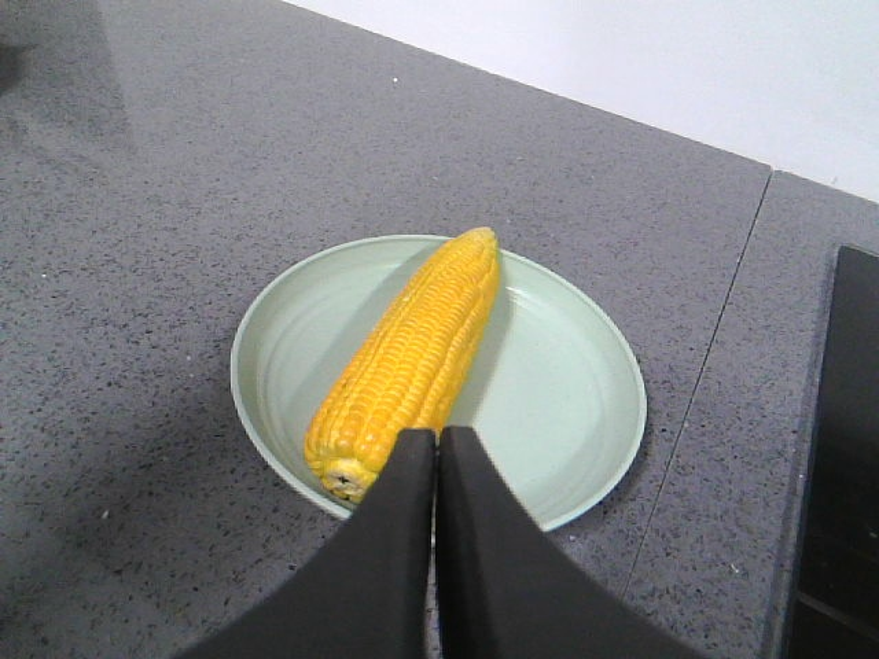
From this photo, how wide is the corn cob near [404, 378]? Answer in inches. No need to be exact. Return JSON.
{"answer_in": 2}

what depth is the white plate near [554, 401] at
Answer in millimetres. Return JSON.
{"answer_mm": 315}

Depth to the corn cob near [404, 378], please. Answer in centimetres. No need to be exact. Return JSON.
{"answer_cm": 28}

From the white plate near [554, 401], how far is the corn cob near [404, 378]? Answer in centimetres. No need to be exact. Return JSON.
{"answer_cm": 8}

